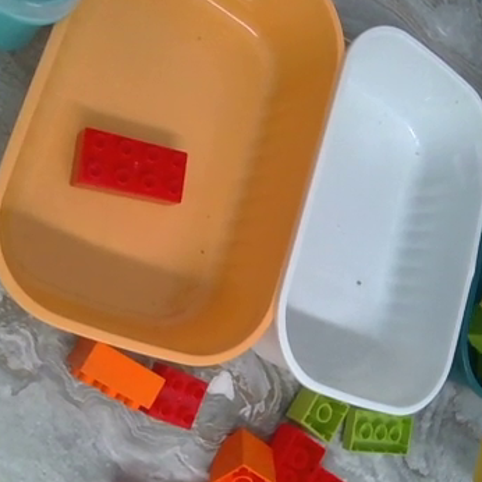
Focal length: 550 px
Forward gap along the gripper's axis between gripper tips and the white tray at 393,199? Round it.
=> Approximately 36 cm.
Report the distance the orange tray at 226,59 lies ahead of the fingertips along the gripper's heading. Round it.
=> Approximately 32 cm.
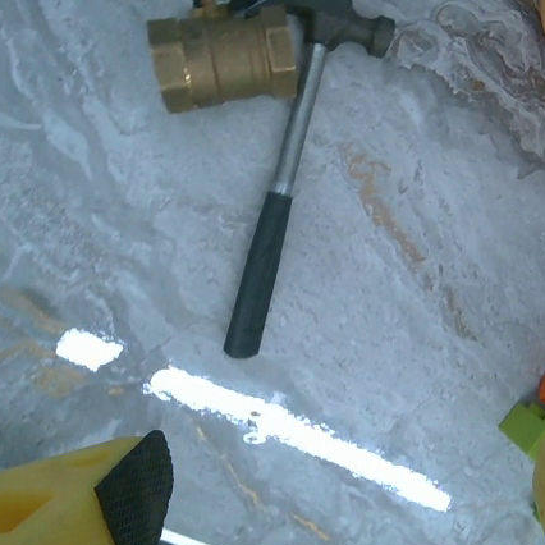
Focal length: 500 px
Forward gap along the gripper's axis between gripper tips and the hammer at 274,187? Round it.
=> Approximately 16 cm.
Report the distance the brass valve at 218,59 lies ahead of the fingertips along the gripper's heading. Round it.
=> Approximately 15 cm.
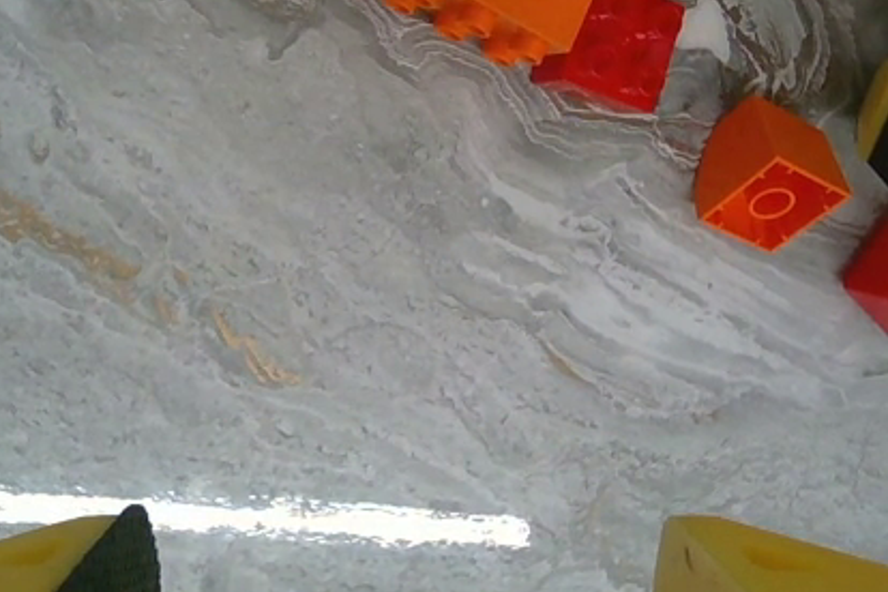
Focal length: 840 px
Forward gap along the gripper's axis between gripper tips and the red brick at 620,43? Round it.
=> Approximately 16 cm.
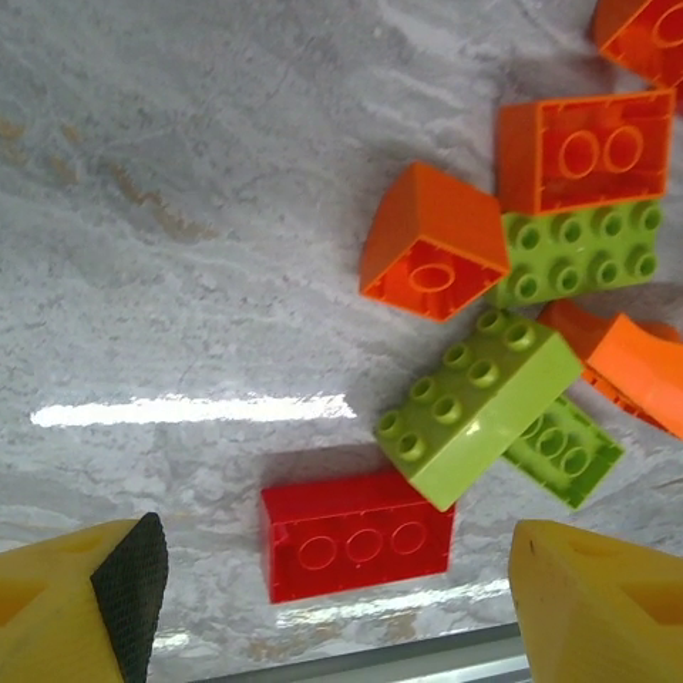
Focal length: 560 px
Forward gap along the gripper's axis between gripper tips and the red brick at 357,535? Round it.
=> Approximately 7 cm.
